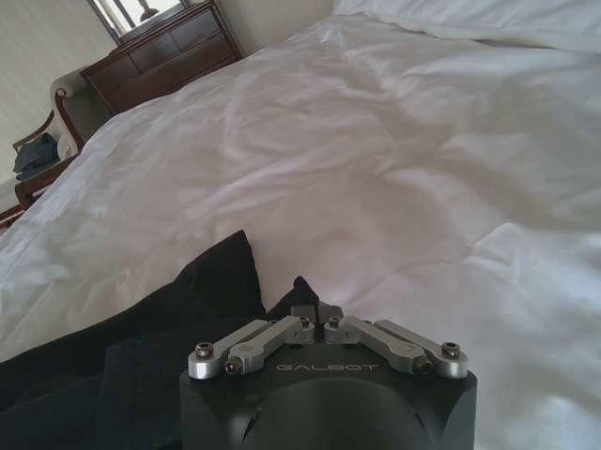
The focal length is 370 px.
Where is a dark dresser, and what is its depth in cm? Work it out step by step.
Position in the image: (191, 44)
Endpoints: (97, 91), (225, 27)
Size in the image = √((225 - 97)² + (91 - 27)²) = 143 px
True size ≈ 109.8 cm
Distance from the camera = focal length · true size / size in the image = 370 · 109.8 / 143 = 284.1 cm
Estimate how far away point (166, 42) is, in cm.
269.4
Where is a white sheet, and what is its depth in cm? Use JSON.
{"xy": [416, 172], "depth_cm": 35.1}
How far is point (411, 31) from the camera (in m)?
0.81
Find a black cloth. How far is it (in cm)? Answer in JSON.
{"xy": [36, 155], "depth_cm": 295.5}
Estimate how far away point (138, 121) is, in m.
1.26
